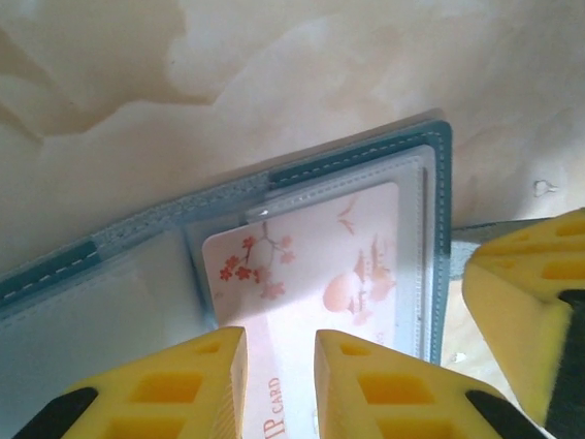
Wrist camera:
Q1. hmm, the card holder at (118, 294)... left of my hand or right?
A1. It's left for the card holder at (118, 294).

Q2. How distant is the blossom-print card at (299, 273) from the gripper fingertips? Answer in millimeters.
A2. I'd put it at 21 millimeters.

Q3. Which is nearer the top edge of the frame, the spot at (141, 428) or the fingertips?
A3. The fingertips are closer to the top edge than the spot at (141, 428).

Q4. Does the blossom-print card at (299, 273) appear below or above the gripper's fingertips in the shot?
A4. In the shot, the blossom-print card at (299, 273) is above the gripper's fingertips.

